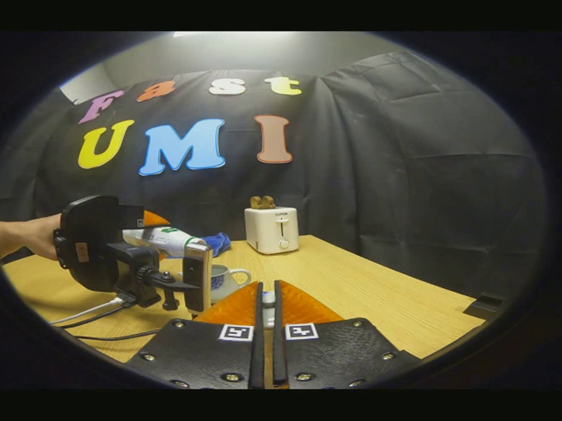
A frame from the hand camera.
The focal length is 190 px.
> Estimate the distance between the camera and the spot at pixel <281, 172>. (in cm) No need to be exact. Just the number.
77
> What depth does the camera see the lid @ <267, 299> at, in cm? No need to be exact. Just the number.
11
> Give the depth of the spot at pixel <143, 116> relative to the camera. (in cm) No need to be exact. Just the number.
61
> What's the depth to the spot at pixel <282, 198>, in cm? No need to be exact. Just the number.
77
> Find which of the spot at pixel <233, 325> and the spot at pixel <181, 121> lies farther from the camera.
spot at pixel <181, 121>
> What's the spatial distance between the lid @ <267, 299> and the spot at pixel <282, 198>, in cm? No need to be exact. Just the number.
68
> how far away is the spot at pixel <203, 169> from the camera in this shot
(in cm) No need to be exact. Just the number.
67
